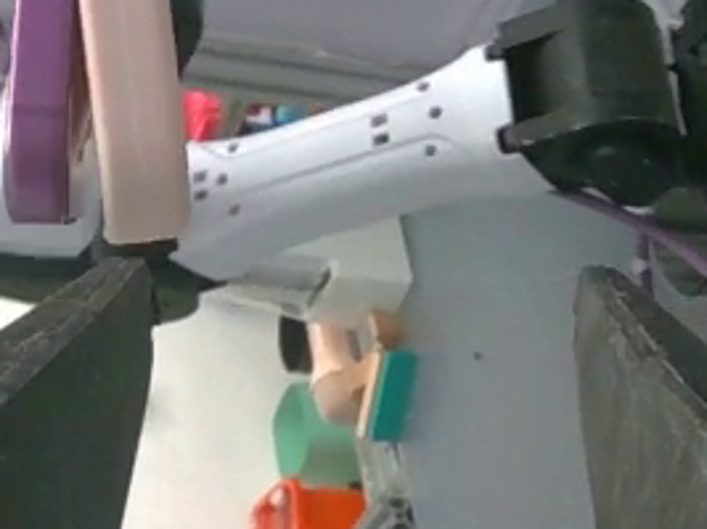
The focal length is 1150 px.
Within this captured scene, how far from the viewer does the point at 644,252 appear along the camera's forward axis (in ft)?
2.159

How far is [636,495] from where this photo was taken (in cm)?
10.5

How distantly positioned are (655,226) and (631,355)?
0.516 m

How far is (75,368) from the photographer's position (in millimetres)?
114

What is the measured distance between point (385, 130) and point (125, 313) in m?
0.414

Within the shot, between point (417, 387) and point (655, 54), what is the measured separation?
48.1cm

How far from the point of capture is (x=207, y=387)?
9.678ft

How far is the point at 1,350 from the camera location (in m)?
0.111

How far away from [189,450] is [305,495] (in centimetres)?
52.3

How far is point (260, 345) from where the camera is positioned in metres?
3.074

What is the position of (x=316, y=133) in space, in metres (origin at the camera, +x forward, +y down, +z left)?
(0.558, -0.065, 0.018)

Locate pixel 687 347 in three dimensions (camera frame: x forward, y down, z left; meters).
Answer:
(0.109, 0.008, -0.032)

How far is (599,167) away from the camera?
0.505 metres

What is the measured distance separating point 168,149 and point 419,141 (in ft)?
1.260

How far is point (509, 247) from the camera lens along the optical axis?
813mm

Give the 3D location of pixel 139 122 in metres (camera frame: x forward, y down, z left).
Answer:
(0.152, -0.019, 0.028)

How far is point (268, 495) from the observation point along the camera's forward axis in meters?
2.559
